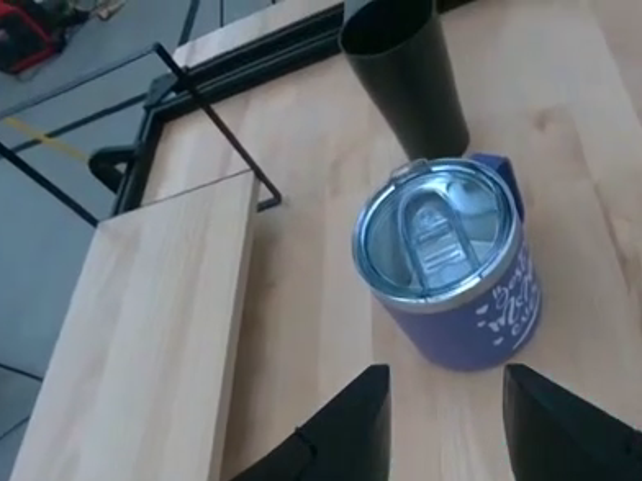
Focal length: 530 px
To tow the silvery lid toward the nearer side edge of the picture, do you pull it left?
no
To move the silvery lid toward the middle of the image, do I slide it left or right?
left
